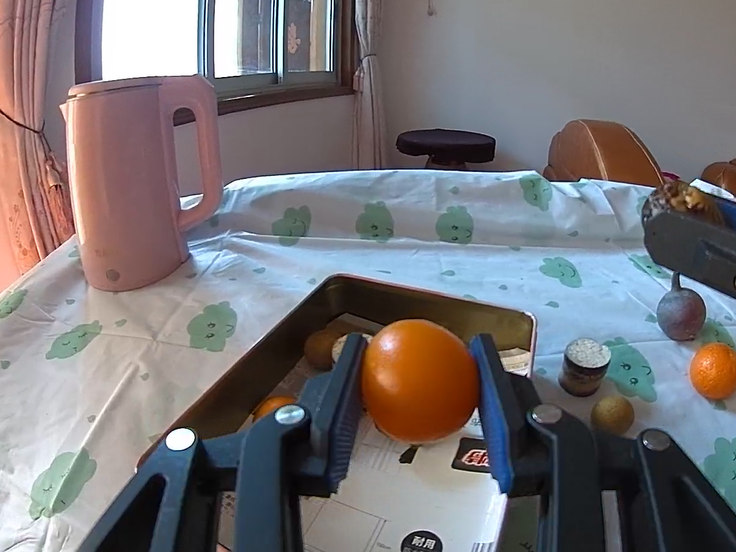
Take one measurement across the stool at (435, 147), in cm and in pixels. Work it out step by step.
Actual size: about 58.1 cm
Opposite edges: (396, 146), (495, 151)
Size in the image = sqrt((495 - 396)^2 + (151 - 146)^2) = 99 px
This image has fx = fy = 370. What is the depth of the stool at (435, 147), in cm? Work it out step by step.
Depth = focal length * actual size / size in the image = 370 * 58.1 / 99 = 217.1 cm
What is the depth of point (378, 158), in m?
2.410
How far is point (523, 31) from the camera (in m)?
2.097
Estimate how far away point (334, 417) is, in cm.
7.9
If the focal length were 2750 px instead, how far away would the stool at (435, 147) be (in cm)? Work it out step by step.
Depth = focal length * actual size / size in the image = 2750 * 58.1 / 99 = 1613.9 cm
